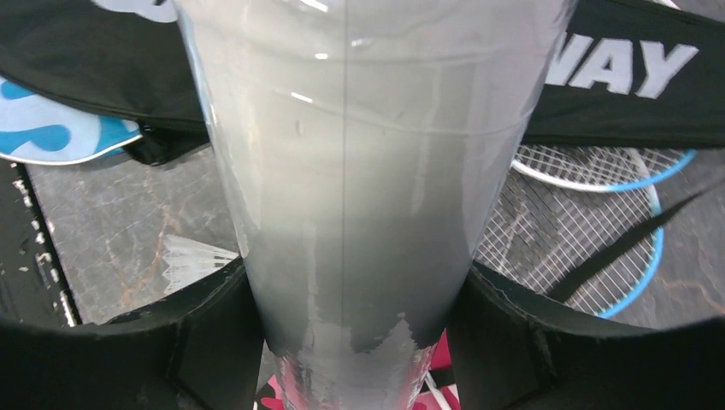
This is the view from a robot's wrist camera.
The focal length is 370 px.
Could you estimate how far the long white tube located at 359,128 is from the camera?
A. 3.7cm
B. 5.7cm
B. 5.7cm
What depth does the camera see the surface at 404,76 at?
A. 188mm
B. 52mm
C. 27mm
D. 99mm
B. 52mm
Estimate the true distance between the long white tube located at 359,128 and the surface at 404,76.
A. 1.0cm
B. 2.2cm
A. 1.0cm
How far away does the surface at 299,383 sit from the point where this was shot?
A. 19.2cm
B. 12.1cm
B. 12.1cm
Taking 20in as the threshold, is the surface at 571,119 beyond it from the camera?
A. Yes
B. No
B. No
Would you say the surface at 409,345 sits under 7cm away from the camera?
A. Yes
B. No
B. No
